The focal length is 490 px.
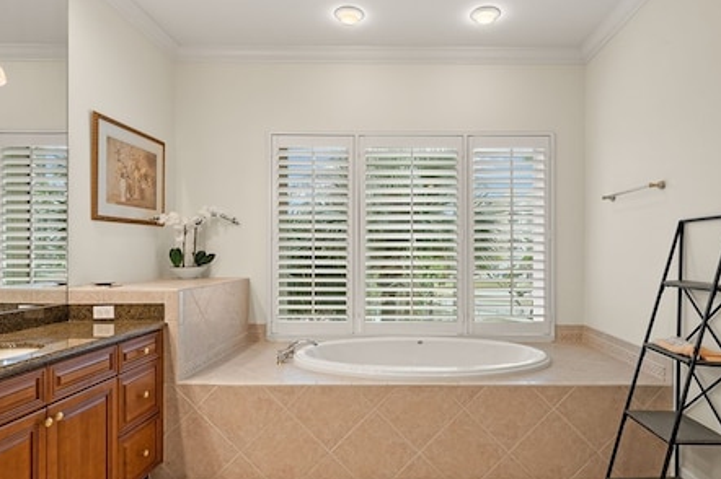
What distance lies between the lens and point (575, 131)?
3.62 m

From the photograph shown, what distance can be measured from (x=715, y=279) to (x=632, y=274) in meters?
0.97

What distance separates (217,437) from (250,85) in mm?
2510

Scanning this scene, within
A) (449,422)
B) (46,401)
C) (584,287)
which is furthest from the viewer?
(584,287)

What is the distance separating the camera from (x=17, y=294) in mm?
2399

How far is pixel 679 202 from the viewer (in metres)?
2.36

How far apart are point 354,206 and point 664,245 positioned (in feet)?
6.82

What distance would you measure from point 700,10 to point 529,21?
113cm

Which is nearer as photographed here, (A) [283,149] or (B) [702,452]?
(B) [702,452]

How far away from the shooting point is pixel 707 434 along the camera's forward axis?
198 centimetres

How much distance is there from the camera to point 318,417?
2.59 m

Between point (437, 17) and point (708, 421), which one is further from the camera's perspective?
point (437, 17)

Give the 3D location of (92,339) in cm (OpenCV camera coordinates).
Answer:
(-112, 43, 216)

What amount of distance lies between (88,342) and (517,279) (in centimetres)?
272

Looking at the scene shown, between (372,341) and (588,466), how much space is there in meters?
1.63

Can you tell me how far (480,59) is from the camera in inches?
143

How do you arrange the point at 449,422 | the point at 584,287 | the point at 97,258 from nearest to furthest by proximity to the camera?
the point at 449,422 < the point at 97,258 < the point at 584,287

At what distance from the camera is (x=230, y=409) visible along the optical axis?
2.65 m

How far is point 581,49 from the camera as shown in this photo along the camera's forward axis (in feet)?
11.6

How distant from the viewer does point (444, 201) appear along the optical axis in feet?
11.9

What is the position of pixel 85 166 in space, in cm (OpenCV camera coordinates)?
(-151, -40, 291)

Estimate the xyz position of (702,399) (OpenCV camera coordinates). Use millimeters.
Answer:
(1615, 758, 2146)
